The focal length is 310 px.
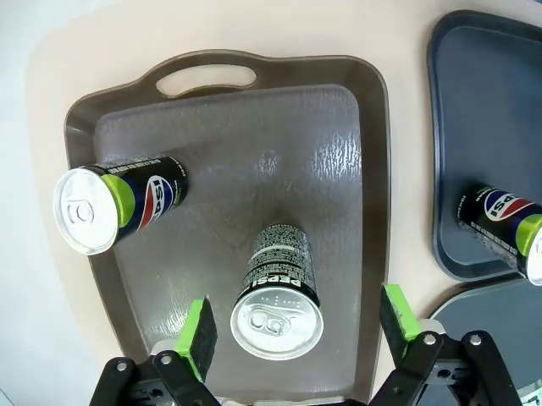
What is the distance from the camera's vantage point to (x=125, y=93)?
23.8 cm

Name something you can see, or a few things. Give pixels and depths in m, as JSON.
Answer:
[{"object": "soda can", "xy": [273, 271], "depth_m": 0.184}]

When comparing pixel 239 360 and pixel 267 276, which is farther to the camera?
pixel 239 360

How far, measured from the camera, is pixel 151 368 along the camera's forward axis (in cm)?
9.9

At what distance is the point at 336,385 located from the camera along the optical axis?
0.33 meters

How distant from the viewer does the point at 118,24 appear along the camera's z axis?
22.1 centimetres

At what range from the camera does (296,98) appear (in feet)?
0.81

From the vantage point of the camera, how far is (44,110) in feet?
0.81

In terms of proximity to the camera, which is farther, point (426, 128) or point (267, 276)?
point (426, 128)

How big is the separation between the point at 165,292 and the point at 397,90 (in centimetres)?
29.7

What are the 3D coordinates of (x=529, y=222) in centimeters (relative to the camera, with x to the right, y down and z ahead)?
(18.5, 0.9, 15.7)

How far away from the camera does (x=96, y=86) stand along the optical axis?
0.781ft

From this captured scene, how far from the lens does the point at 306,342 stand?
0.563 feet

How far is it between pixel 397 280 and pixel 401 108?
0.17 m

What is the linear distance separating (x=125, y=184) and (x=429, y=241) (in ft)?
0.92

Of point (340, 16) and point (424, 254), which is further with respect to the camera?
point (424, 254)

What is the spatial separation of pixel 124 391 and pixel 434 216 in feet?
0.94

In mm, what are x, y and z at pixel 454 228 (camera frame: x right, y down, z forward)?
(196, 20, 277)
